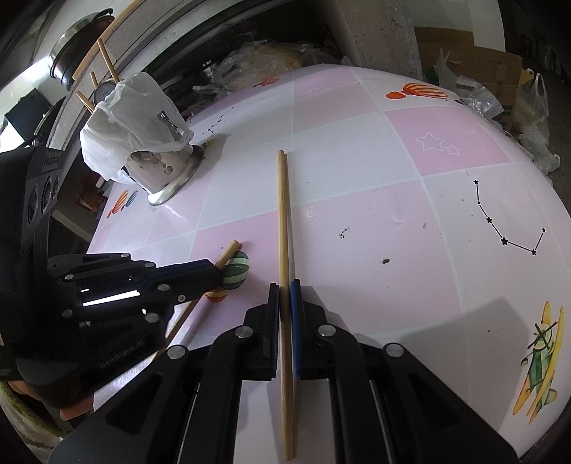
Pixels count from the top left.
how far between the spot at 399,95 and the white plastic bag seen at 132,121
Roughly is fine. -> roughly 304 mm
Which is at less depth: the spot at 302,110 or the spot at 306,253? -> the spot at 306,253
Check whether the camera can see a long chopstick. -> yes
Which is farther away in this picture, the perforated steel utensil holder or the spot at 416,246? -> the perforated steel utensil holder
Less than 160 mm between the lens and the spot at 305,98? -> no
